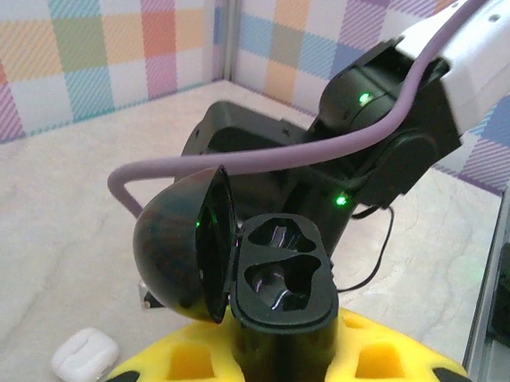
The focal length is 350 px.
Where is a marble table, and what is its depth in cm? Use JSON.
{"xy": [54, 250], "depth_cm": 40.4}
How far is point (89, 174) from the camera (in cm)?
52.6
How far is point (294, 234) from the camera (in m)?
0.093
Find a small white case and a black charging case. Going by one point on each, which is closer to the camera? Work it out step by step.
Small white case: at (85, 356), depth ≈ 29.6 cm
Black charging case: at (284, 295), depth ≈ 7.3 cm
Comparison: 7.3 < 29.6
Answer: black charging case
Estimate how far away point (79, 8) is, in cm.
59.2
